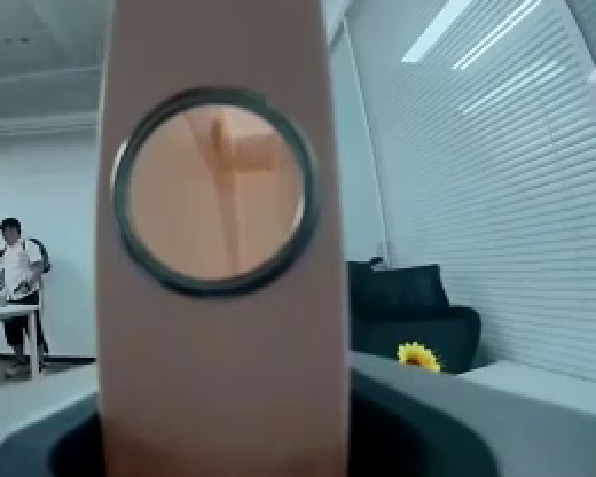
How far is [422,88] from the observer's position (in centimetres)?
119.5

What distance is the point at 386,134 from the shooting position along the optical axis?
1.510m

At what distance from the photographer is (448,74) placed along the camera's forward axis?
1.046 metres

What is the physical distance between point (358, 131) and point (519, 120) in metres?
1.048

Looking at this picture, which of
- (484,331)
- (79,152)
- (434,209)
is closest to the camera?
(484,331)

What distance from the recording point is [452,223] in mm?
1158

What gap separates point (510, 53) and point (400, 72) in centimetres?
59.1

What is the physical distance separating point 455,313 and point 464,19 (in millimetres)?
900

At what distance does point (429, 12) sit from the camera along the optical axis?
105.4 centimetres

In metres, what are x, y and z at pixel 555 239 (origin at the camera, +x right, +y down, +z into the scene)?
(0.625, 0.023, 0.765)

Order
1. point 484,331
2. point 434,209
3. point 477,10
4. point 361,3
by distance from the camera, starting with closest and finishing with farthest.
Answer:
point 477,10 → point 484,331 → point 434,209 → point 361,3

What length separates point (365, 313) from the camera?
128.5 cm

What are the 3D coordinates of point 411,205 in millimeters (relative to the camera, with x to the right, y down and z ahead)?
(461, -127, 1388)

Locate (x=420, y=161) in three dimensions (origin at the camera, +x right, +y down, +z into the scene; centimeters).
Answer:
(47.7, -28.3, 129.0)

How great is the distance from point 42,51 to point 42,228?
2.241 metres

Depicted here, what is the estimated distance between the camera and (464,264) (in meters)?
1.119

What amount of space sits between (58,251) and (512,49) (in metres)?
4.364

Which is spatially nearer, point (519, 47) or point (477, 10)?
point (519, 47)

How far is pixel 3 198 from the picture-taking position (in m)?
3.345

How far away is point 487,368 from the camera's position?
0.919 meters

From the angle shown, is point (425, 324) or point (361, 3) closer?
point (425, 324)

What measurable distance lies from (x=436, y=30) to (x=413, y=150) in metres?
0.459

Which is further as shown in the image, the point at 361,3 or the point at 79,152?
the point at 79,152
